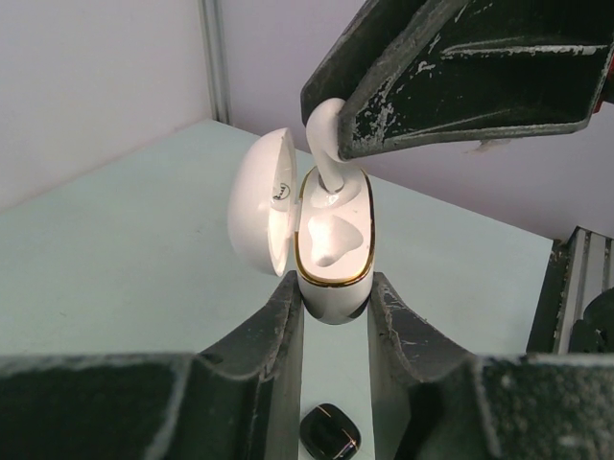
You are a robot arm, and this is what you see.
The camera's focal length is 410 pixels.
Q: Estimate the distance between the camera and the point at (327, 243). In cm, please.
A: Depth: 11.8 cm.
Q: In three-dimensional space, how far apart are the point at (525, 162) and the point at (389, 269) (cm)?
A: Around 29.1 cm, point to point.
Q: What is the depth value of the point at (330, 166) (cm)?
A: Roughly 12.3 cm from the viewpoint.
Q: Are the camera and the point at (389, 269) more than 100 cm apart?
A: no
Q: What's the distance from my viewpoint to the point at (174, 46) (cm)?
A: Maybe 76.9 cm.
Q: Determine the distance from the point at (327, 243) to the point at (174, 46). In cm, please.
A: Around 77.2 cm, point to point.
